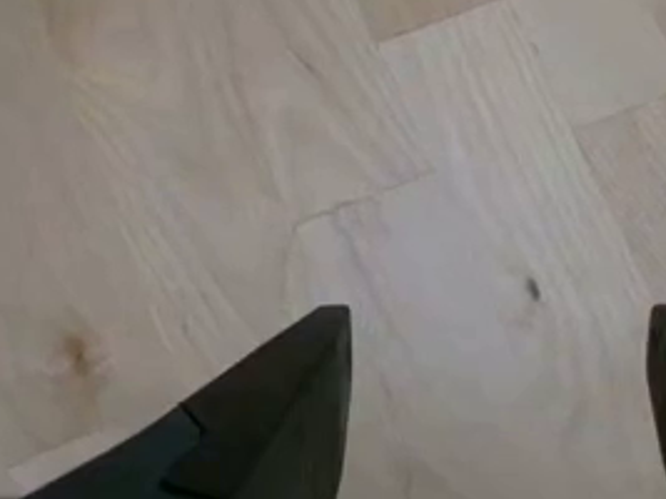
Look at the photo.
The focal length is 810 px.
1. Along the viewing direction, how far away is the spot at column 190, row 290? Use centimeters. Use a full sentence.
In this image, the depth of the spot at column 190, row 290 is roughly 23.9 cm.
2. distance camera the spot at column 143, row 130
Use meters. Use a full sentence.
The range from the camera to the spot at column 143, row 130 is 0.249 m.
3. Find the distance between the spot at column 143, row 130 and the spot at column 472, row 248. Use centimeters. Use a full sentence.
The distance from the spot at column 143, row 130 to the spot at column 472, row 248 is 10.6 cm.
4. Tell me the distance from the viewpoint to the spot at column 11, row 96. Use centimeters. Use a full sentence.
Along the camera's viewing axis, the spot at column 11, row 96 is 25.1 cm out.
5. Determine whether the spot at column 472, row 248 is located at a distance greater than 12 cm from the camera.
Yes
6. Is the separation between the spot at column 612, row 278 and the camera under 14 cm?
No
